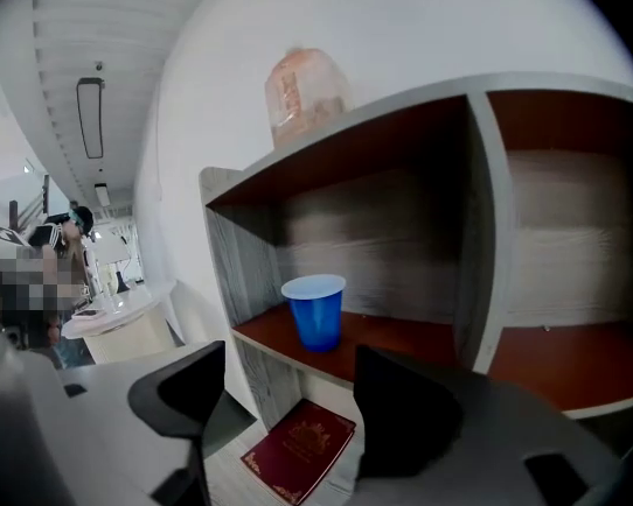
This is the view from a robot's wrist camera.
The depth gap between the cup near (317, 311) and the farther spot at (384, 306) is 73 millimeters.
